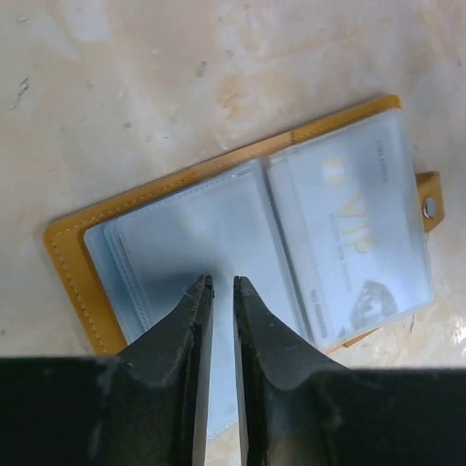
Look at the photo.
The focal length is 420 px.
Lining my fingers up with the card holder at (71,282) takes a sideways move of 2.0 inches left.
